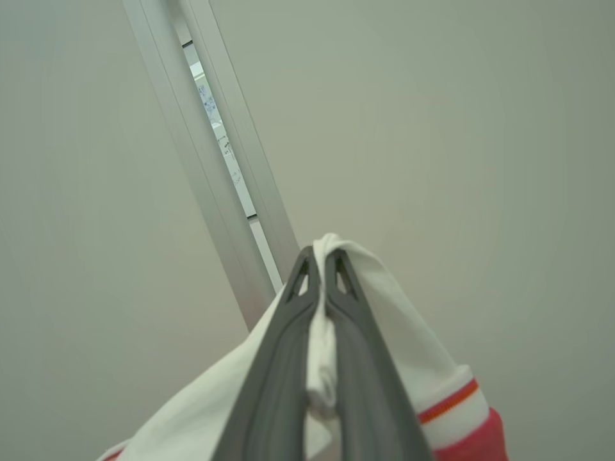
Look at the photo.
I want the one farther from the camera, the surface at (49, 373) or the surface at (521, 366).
That's the surface at (49, 373).
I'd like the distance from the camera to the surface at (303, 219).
It's roughly 329 mm from the lens.
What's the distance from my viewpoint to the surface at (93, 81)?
Around 358 mm.
